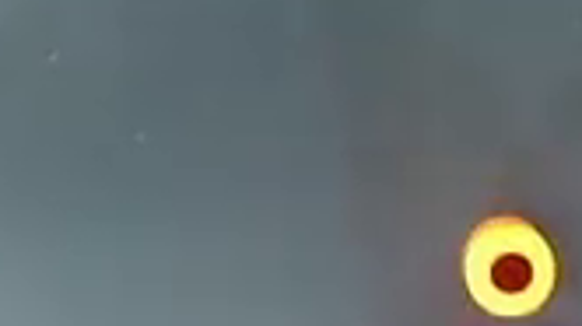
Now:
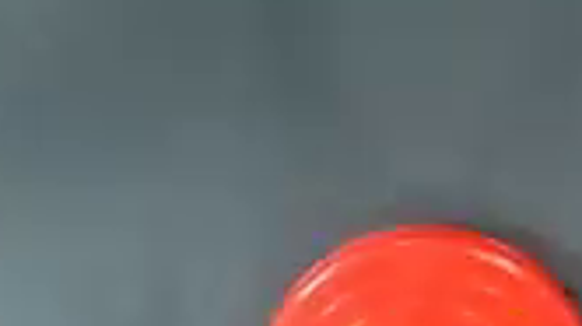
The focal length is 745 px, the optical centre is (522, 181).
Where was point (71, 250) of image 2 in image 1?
[64, 311]
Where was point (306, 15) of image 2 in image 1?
[395, 65]
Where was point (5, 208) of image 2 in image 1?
out of view
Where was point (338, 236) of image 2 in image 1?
out of view
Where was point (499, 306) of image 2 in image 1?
out of view
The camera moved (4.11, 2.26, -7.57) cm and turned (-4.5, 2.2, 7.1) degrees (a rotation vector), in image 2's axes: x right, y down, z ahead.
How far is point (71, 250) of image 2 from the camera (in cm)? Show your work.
In image 1: (64, 311)
Lens distortion: too large to triangulate
Estimated depth ≈ 34.9 cm
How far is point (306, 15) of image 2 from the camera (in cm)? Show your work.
In image 1: (395, 65)
Lens distortion: too large to triangulate
Estimated depth ≈ 35.7 cm
